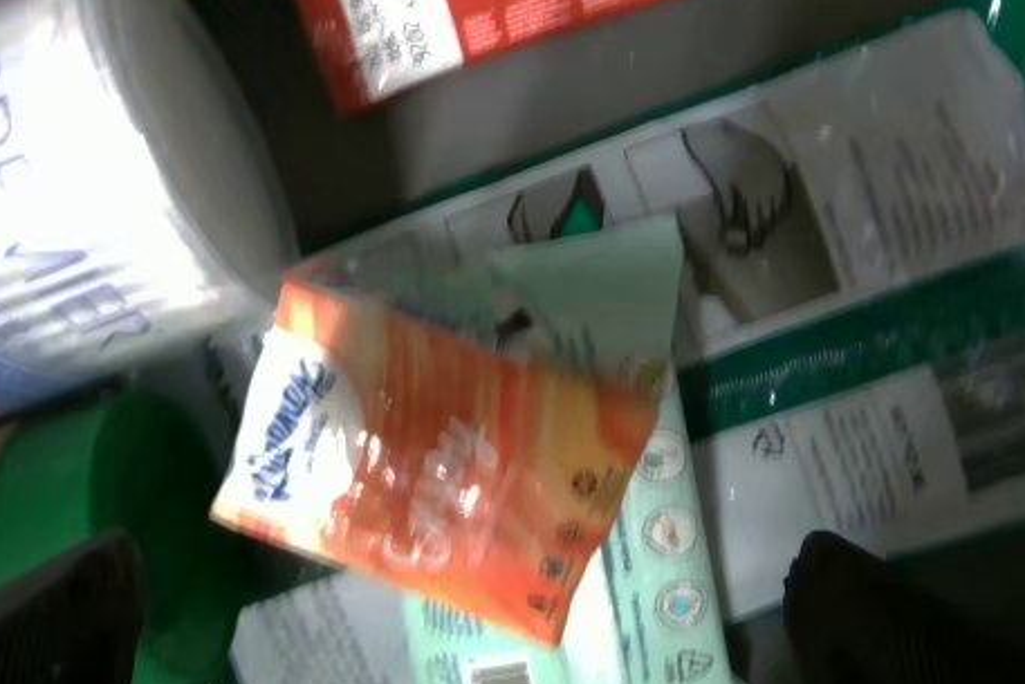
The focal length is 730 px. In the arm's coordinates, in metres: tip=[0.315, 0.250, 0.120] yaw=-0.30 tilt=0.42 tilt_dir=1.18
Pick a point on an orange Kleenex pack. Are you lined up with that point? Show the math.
Orange Kleenex pack: pixel (433, 465)
Going straight down, the gripper lands at: (446, 488)
Offset right in the picture ≈ -0.002 m
Offset up in the picture ≈ 0.004 m
Picture right, in the arm's axes = (cos(yaw), sin(yaw)) = (cos(-0.30), sin(-0.30)) = (0.955, -0.296)
Picture up, in the arm's axes = (-sin(yaw), cos(yaw)) = (0.296, 0.955)
Move = offset right × picture right + offset up × picture up = -0.002 × (0.955, -0.296) + 0.004 × (0.296, 0.955) = (-0.001, 0.004) m
Target = tip + move = (0.315, 0.250) + (-0.001, 0.004) = (0.314, 0.254) m
Length of the move = √((-0.001)² + 0.004²) = 0.004 m
Lined up (within 0.02 m)? 0.004 < 0.02, so yes
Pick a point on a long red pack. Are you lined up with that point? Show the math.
Long red pack: pixel (407, 16)
Going straight down, the gripper lands at: (446, 488)
Offset right in the picture ≈ -0.010 m
Offset up in the picture ≈ 0.103 m
Picture right, in the arm's axes = (cos(yaw), sin(yaw)) = (cos(-0.30), sin(-0.30)) = (0.955, -0.296)
Picture up, in the arm's axes = (-sin(yaw), cos(yaw)) = (0.296, 0.955)
Move = offset right × picture right + offset up × picture up = -0.010 × (0.955, -0.296) + 0.103 × (0.296, 0.955) = (0.021, 0.101) m
Target = tip + move = (0.315, 0.250) + (0.021, 0.101) = (0.336, 0.351) m
Length of the move = √(0.021² + 0.101²) = 0.103 m
Lined up (within 0.02 m)? 0.103 ≥ 0.02, so no
